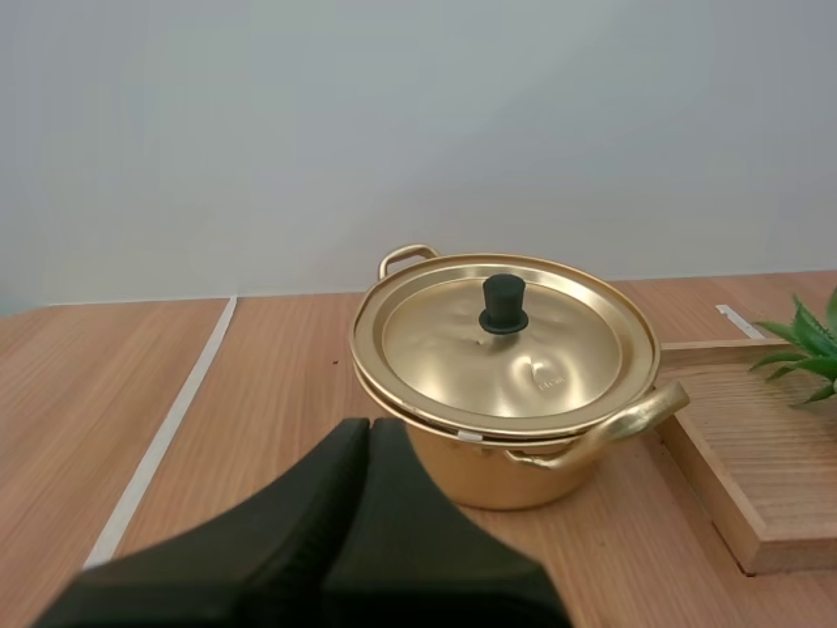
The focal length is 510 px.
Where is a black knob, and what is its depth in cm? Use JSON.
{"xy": [504, 317], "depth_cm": 27.6}
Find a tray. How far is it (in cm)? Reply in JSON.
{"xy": [753, 452], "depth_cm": 29.4}
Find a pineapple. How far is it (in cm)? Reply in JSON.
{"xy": [815, 339], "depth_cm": 30.8}
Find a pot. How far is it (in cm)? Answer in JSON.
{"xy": [515, 363], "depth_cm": 26.2}
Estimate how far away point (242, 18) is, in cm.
37.2
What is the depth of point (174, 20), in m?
0.369
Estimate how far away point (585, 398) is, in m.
0.243
